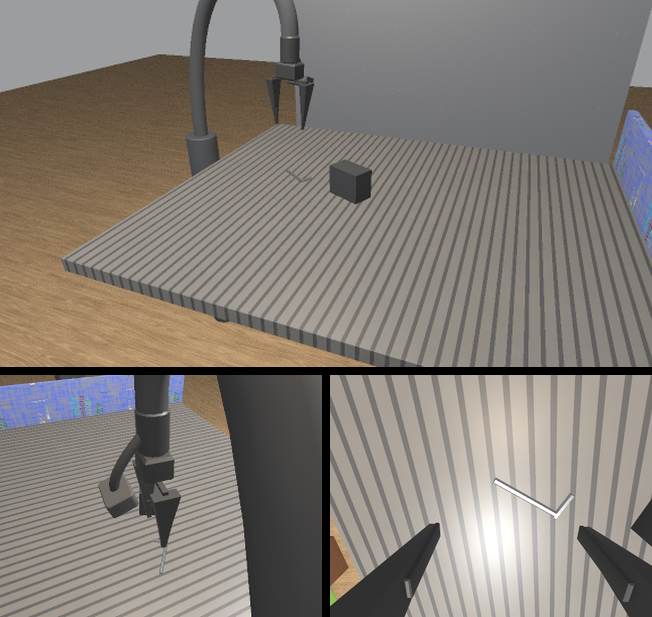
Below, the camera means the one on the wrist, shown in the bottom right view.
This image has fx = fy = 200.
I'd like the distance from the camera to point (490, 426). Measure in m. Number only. 0.192
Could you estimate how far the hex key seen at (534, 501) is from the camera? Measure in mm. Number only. 213
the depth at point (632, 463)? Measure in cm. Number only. 19.9
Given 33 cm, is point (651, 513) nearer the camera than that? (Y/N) Y
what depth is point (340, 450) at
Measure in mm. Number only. 208
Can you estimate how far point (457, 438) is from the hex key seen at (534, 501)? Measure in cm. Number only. 10.4
